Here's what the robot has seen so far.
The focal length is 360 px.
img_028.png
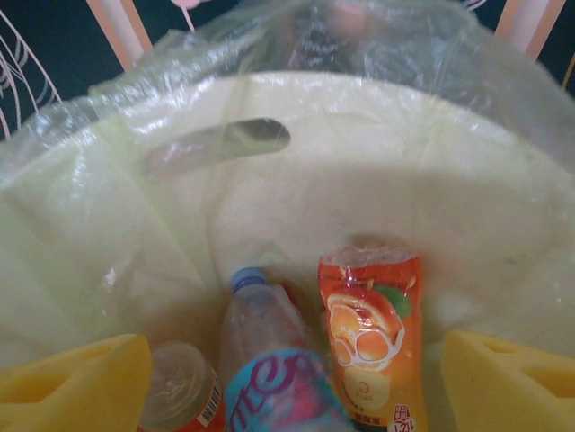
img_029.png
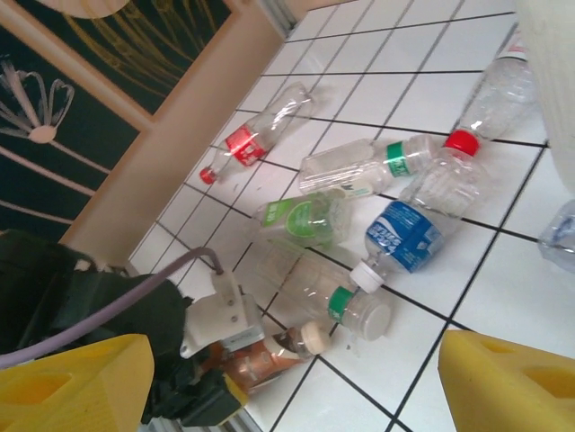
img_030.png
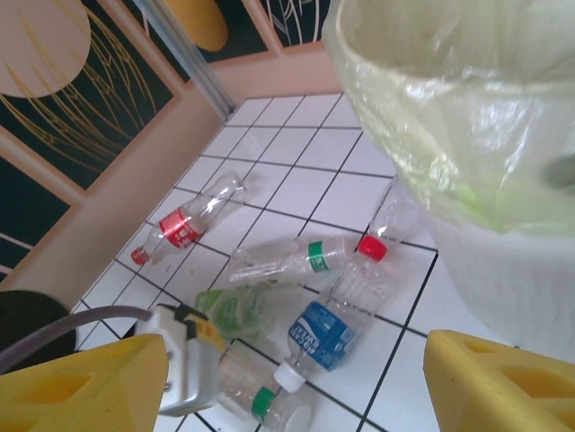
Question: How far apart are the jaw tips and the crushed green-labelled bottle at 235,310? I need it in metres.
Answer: 0.35 m.

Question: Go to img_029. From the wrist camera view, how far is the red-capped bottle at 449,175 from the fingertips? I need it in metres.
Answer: 0.33 m.

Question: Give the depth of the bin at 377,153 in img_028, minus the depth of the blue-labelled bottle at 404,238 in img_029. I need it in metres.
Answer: -0.13 m.

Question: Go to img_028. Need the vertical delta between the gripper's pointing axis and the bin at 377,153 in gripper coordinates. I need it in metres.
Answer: Up by 0.02 m.

